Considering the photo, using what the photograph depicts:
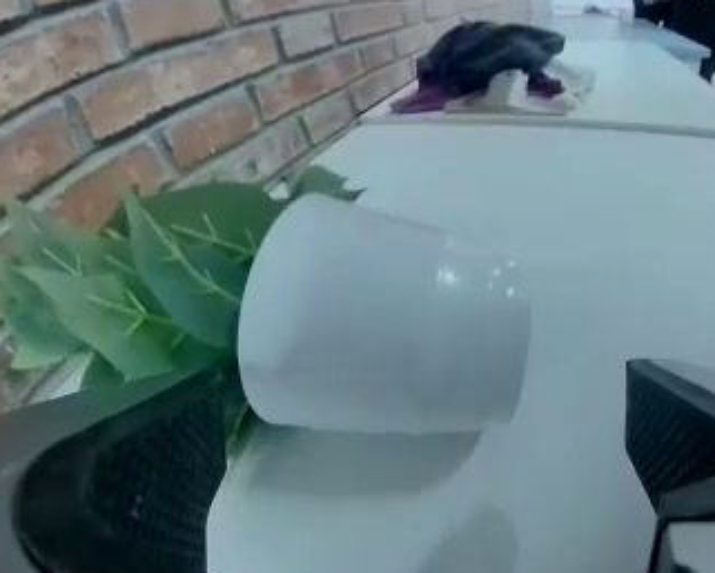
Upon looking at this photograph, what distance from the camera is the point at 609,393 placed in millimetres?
157

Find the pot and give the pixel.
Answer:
(377, 319)

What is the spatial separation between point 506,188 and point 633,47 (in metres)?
0.881

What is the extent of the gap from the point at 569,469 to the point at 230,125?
422 millimetres

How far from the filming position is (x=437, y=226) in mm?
294

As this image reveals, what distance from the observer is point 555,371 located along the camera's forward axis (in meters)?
0.178

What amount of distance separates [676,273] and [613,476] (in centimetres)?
15.6

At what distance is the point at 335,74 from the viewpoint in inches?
18.20

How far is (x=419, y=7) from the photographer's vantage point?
607 millimetres

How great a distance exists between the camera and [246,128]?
0.370m

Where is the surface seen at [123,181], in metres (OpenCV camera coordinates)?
(-0.216, -0.083, 0.278)

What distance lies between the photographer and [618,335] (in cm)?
17.4

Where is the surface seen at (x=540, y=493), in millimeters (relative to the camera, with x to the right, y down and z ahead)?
(80, 104, 140)

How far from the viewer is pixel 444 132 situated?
0.429m

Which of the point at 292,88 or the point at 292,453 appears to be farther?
the point at 292,88

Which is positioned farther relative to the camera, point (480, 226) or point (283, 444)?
point (480, 226)

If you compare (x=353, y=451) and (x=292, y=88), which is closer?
(x=353, y=451)

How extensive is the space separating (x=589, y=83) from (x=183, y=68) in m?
0.568
